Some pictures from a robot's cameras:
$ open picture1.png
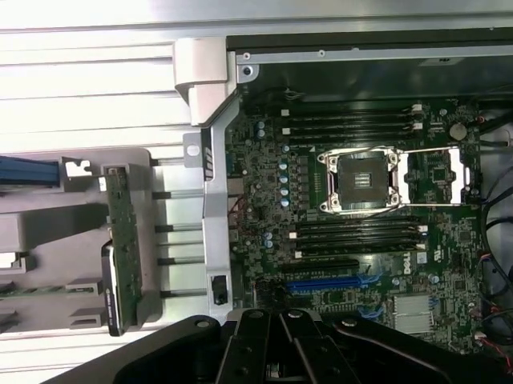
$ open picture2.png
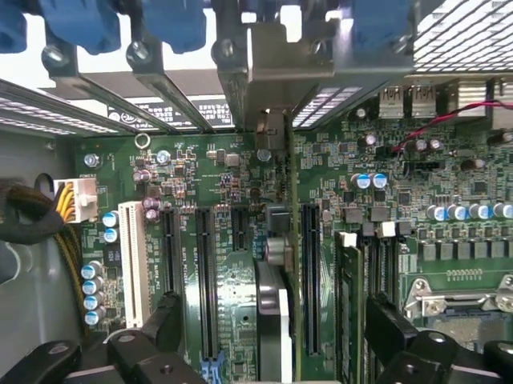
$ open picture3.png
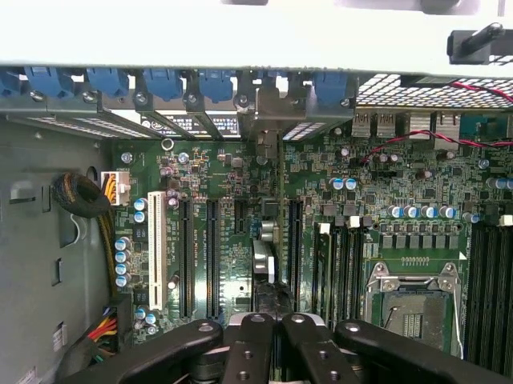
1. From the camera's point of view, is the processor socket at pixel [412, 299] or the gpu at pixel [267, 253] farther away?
processor socket
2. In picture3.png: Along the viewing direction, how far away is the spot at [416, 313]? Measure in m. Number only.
0.245
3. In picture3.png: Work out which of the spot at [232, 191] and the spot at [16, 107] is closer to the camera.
spot at [16, 107]
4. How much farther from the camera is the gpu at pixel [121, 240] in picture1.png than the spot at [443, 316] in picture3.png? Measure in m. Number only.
0.063
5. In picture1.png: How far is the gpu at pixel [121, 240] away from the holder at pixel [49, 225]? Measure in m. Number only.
0.065
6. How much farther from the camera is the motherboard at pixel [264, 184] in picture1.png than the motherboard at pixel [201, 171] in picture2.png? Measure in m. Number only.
0.174
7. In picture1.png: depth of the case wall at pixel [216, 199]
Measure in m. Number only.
0.219
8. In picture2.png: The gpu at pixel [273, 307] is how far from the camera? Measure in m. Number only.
0.119
